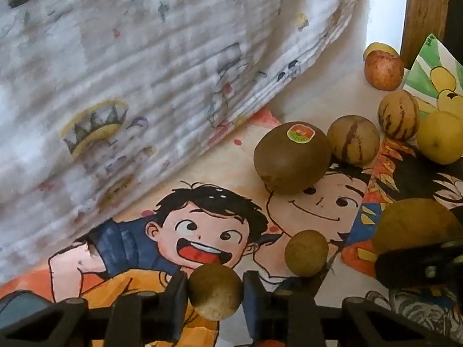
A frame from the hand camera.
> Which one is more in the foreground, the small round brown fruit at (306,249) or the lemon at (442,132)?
The small round brown fruit, it seems.
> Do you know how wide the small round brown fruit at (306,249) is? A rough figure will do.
3 cm
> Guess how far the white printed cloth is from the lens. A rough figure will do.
Around 11 cm.
